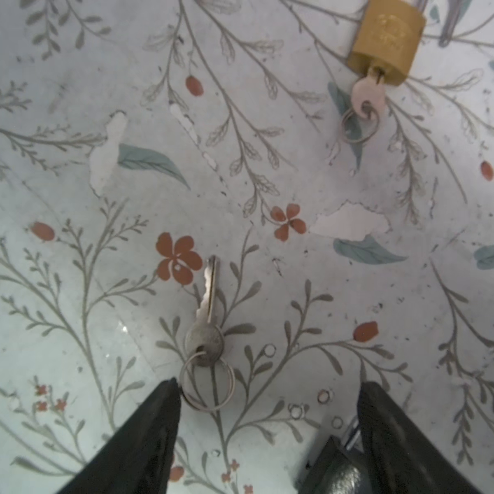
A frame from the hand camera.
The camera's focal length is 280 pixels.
How long is a straight line from the fingertips to the key at <205, 336>?
3.3 cm.
which direction should the robot hand go, and how much, to face the brass padlock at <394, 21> straight on
5.0 cm to the right, 11.0 cm up.
